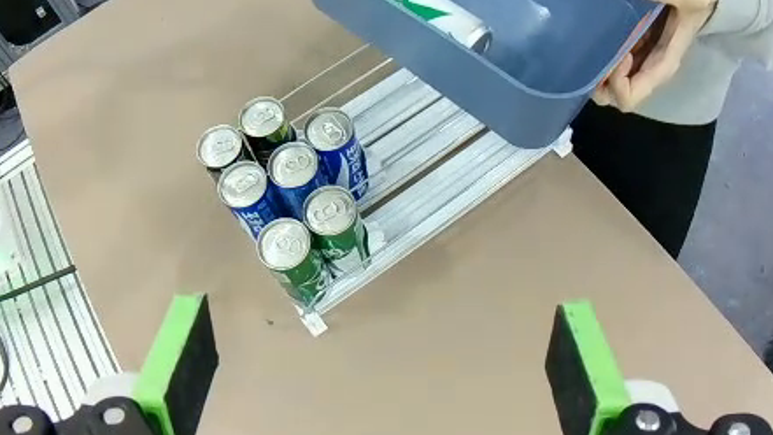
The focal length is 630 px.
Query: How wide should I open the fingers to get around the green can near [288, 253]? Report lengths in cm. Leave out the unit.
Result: 4.5
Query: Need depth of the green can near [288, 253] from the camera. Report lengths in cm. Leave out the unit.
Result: 57.8
